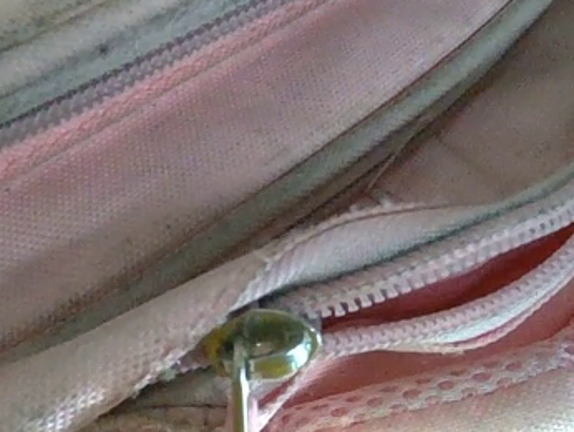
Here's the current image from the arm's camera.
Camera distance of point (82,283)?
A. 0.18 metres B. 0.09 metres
B. 0.09 metres

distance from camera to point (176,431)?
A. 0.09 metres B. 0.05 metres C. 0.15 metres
A. 0.09 metres

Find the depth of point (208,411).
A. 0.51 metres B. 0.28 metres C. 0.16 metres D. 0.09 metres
D. 0.09 metres

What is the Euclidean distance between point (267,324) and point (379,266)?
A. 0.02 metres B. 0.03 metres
A. 0.02 metres

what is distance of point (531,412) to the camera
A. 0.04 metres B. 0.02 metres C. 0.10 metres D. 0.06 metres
C. 0.10 metres

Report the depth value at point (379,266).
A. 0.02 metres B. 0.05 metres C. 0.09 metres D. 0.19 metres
C. 0.09 metres

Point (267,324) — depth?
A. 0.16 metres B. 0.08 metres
B. 0.08 metres

